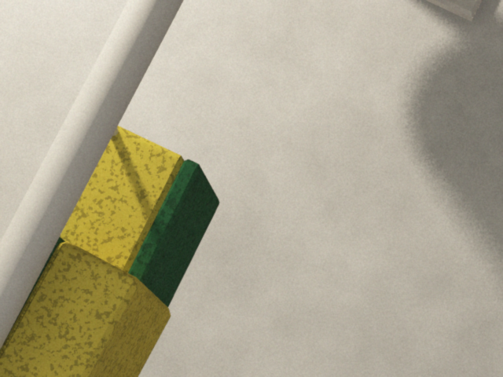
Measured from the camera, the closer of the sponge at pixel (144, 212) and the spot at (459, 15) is the sponge at pixel (144, 212).
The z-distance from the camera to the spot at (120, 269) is 0.59 metres.
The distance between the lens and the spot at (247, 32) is 0.88 metres.
